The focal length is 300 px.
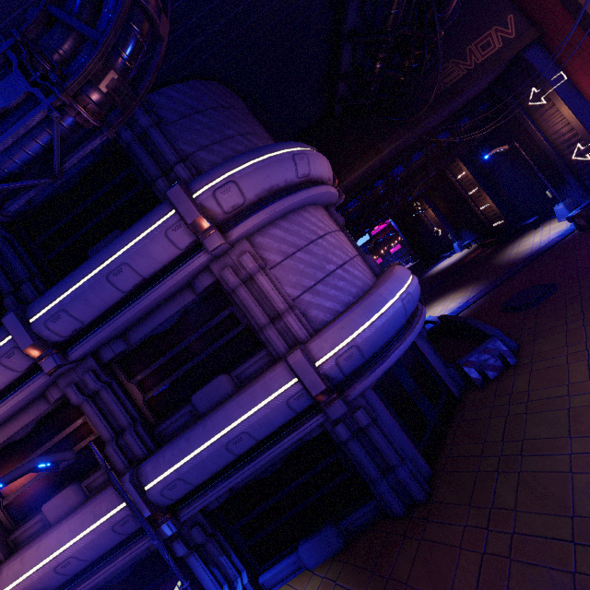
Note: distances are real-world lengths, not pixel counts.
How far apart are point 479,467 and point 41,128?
10864 millimetres

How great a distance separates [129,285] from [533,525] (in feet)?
30.5

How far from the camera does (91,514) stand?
6.81 metres

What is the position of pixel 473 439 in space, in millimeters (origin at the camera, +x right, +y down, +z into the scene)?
(4660, 3769, 7707)

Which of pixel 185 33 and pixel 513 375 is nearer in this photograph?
pixel 185 33

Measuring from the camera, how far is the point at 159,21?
493 cm

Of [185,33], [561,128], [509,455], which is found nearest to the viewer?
[509,455]

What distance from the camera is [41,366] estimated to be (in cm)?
692

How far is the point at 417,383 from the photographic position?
895 centimetres

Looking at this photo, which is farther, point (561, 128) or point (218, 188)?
point (561, 128)

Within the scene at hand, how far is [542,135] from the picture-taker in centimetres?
1705

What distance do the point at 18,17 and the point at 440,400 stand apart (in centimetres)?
1316

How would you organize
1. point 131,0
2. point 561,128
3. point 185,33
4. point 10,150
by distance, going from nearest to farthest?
point 131,0 < point 10,150 < point 185,33 < point 561,128

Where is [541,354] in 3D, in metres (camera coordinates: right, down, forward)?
(7.42, 1.79, 8.88)

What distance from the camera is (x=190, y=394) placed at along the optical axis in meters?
7.95

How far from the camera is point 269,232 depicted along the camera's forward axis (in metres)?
7.77

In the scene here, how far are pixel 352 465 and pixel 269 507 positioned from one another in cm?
250

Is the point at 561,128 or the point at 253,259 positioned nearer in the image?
the point at 253,259

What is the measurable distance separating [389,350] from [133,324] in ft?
21.9

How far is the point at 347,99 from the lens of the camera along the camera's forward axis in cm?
1470

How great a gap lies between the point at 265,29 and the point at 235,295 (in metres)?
7.99

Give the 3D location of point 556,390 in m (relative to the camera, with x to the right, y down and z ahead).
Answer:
(6.52, 2.38, 7.36)

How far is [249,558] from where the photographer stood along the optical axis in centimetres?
771
